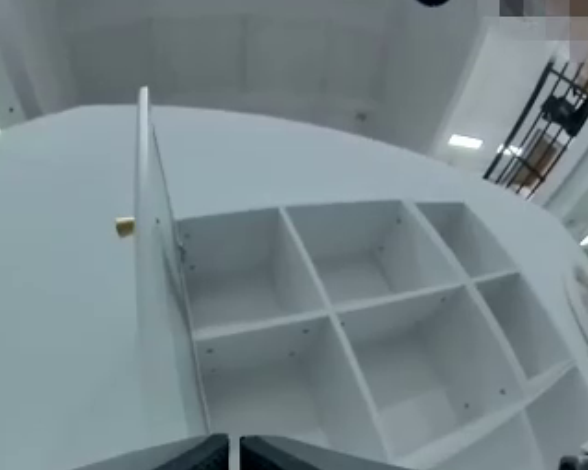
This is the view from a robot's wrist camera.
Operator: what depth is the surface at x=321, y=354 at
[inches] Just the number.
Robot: 21.8
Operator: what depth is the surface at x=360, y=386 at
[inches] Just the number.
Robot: 16.9
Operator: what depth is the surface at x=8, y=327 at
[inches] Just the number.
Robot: 20.1
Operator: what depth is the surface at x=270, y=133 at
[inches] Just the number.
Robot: 62.7
